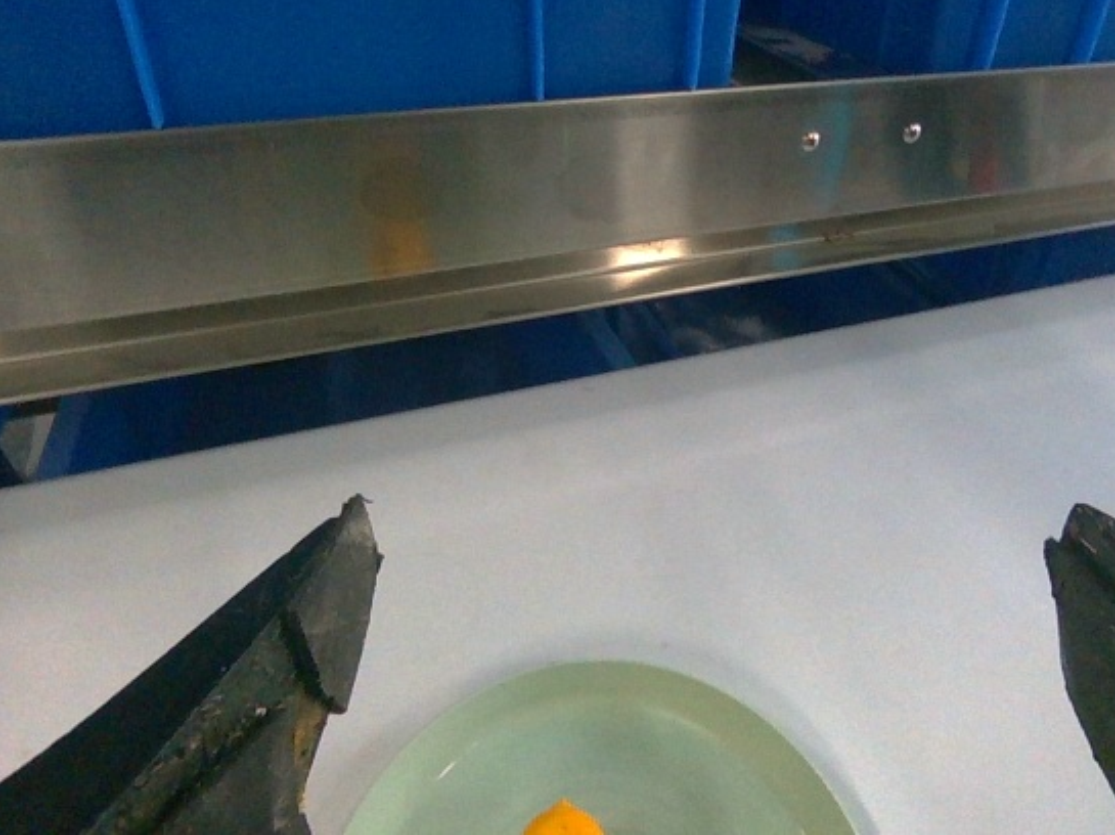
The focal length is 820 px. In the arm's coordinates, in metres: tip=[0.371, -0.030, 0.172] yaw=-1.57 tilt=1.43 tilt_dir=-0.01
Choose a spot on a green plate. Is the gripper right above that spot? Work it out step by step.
Green plate: at (647, 748)
Spot straight below the gripper: below the image
Offset right in the image ≈ 0.012 m
Offset up in the image ≈ 0.086 m
Image right, in the arm's axes = (cos(yaw), sin(yaw)) = (cos(-1.57), sin(-1.57)) = (0.001, -1.000)
Image up, in the arm's axes = (-sin(yaw), cos(yaw)) = (1.000, 0.001)
Move = offset right × image right + offset up × image up = 0.012 × (0.001, -1.000) + 0.086 × (1.000, 0.001) = (0.086, -0.012) m
Target = tip + move = (0.371, -0.030) + (0.086, -0.012) = (0.457, -0.042) m
Length of the move = √(0.086² + (-0.012)²) = 0.087 m
Lined up (within 0.02 m)? 0.087 ≥ 0.02, so no
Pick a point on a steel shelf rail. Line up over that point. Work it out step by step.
Steel shelf rail: at (134, 256)
Spot straight below the gripper: below the image
Offset right in the image ≈ -0.183 m
Offset up in the image ≈ 0.195 m
Image right, in the arm's axes = (cos(yaw), sin(yaw)) = (cos(-1.57), sin(-1.57)) = (0.001, -1.000)
Image up, in the arm's axes = (-sin(yaw), cos(yaw)) = (1.000, 0.001)
Move = offset right × image right + offset up × image up = -0.183 × (0.001, -1.000) + 0.195 × (1.000, 0.001) = (0.195, 0.183) m
Target = tip + move = (0.371, -0.030) + (0.195, 0.183) = (0.566, 0.153) m
Length of the move = √(0.195² + 0.183²) = 0.267 m
Already lined up (within 0.02 m)? 0.267 ≥ 0.02, so no
